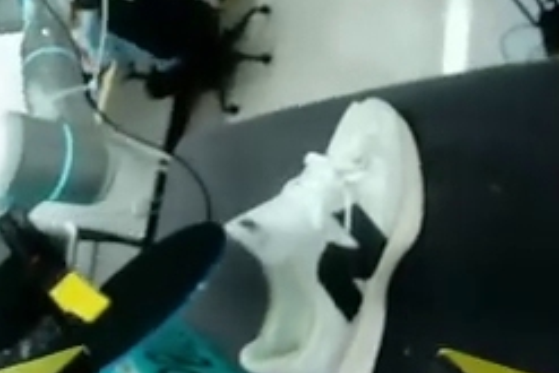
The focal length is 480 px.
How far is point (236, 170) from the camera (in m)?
0.82
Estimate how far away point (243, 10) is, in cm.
306.9
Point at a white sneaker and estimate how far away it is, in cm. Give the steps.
Position in the image: (331, 238)
Opposite edges: (246, 214), (396, 263)
Size in pixels = sqrt((396 - 246)^2 + (263 - 214)^2) = 158 px
Actual size ≈ 14.8 cm
Depth = focal length * actual size / size in pixels = 480 * 14.8 / 158 = 45.0 cm
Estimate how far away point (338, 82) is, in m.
1.96
